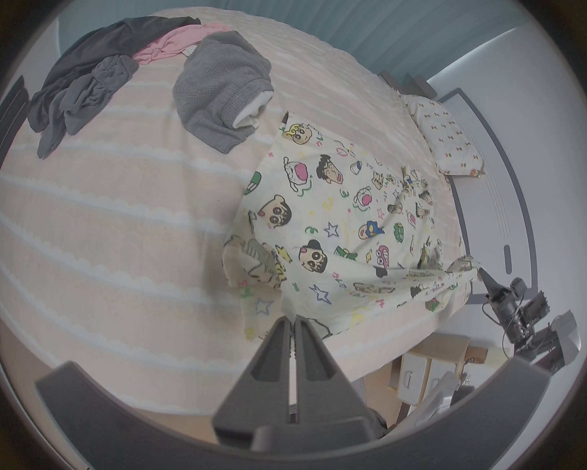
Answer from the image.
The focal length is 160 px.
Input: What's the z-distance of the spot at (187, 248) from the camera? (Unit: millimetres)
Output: Estimated at 152 millimetres.
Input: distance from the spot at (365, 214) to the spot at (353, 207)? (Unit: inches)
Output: About 1.2 inches.
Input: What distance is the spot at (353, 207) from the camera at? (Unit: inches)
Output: Roughly 10.3 inches.
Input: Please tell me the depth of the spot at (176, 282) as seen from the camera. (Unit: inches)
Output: Roughly 5.5 inches from the viewpoint.
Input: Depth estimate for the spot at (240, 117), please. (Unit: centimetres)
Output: About 16.9 centimetres.
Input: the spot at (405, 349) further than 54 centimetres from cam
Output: no
